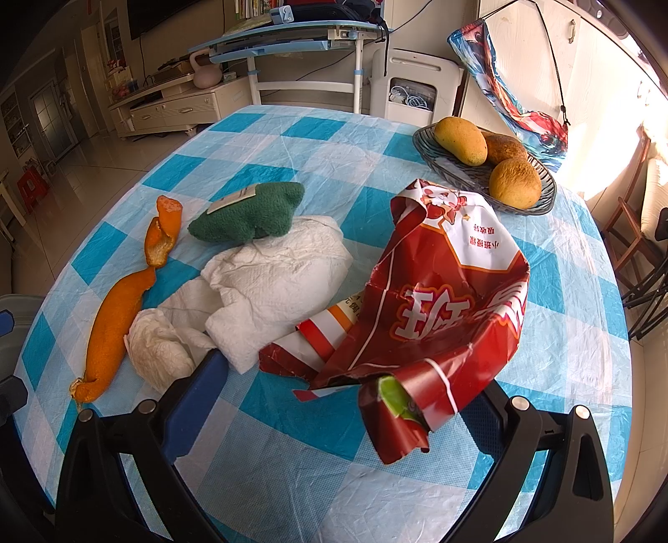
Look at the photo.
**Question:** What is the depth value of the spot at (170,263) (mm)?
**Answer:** 146 mm

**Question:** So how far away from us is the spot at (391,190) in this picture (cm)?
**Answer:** 18 cm

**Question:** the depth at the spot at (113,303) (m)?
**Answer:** 0.11 m

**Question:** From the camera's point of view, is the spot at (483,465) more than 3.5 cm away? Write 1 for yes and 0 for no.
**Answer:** 1

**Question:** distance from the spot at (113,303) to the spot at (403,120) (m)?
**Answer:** 1.17 m

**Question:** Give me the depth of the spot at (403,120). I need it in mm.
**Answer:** 930 mm

